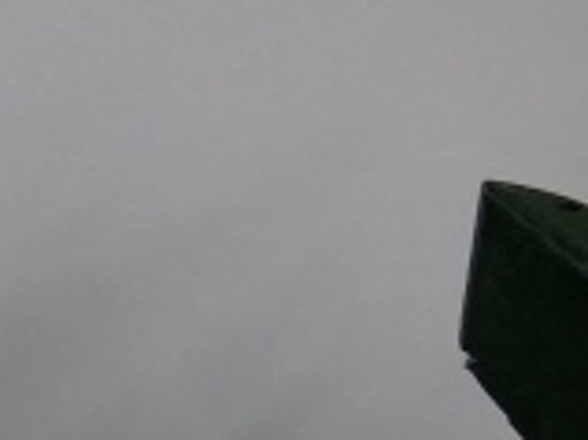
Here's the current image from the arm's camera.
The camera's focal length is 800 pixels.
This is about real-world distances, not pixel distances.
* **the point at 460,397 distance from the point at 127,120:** 101mm
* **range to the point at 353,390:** 173mm
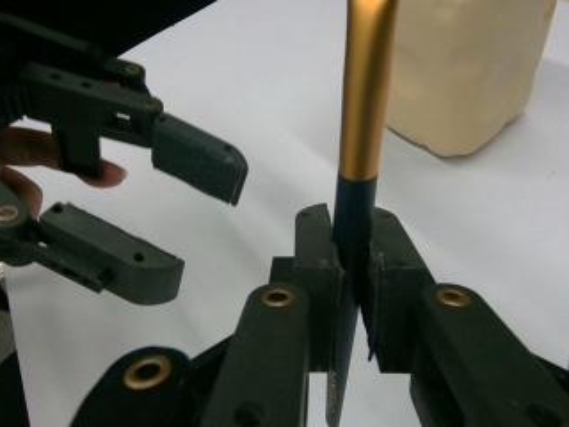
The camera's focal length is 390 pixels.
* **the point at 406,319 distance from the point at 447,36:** 156mm
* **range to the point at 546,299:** 181mm
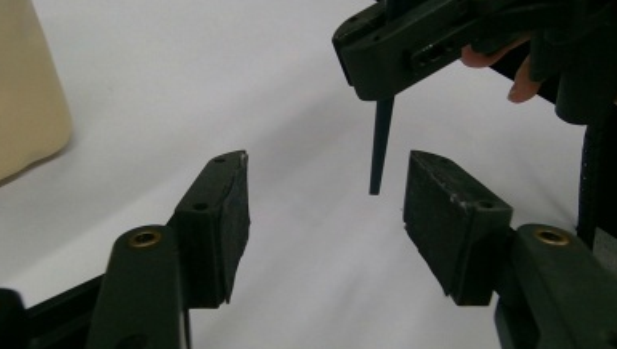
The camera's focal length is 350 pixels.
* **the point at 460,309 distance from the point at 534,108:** 295mm
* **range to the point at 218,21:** 333mm
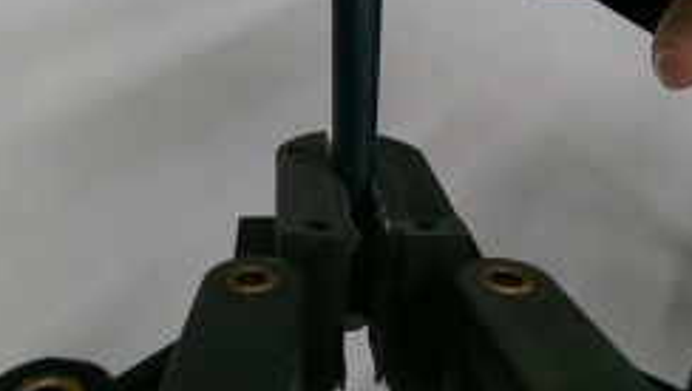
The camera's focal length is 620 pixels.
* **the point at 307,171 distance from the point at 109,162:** 101mm
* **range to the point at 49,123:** 180mm
